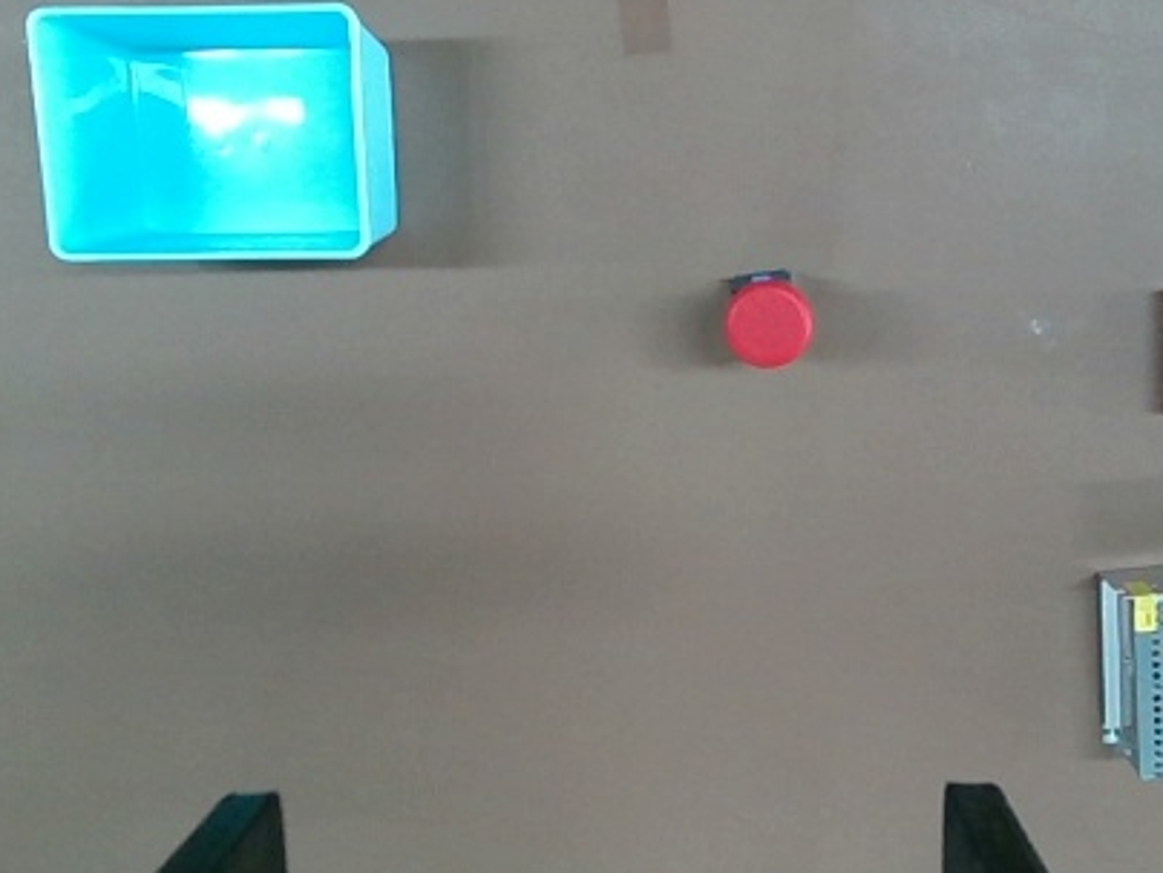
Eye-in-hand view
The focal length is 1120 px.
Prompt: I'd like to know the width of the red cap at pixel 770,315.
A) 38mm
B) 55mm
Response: A) 38mm

